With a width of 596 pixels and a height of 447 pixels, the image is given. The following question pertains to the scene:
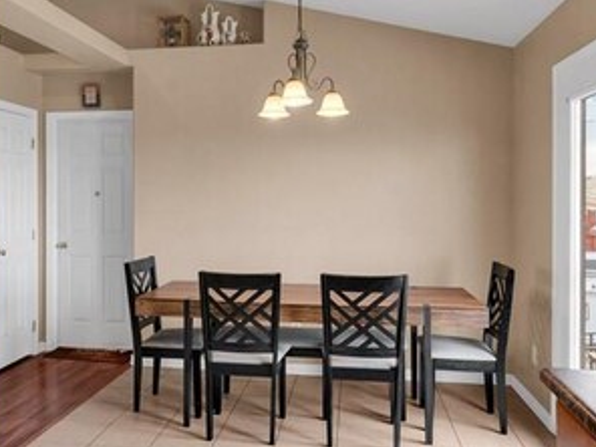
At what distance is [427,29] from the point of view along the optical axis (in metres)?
4.42

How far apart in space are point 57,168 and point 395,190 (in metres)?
2.80

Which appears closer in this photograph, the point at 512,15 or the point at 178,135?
the point at 512,15

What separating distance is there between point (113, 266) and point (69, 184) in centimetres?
80

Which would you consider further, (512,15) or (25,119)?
(25,119)

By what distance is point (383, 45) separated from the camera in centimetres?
452

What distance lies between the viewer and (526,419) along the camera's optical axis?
386 centimetres

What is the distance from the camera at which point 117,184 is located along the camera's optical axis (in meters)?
5.01

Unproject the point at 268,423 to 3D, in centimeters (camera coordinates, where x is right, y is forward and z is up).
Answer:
(-18, 365, -117)

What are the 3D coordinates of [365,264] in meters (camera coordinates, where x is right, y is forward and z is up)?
(0.48, 4.60, -0.30)

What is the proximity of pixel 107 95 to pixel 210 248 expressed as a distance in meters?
1.59

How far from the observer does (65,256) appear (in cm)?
508

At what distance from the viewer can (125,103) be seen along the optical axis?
4964mm

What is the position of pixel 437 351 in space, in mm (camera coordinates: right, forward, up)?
(787, 3669, -729)

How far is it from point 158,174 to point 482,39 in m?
2.55

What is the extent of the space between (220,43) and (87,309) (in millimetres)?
2472

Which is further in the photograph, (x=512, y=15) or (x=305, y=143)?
(x=305, y=143)

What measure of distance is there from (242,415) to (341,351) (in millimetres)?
819

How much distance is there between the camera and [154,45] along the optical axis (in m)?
4.77

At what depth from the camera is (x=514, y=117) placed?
14.6 feet

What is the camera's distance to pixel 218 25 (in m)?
4.64
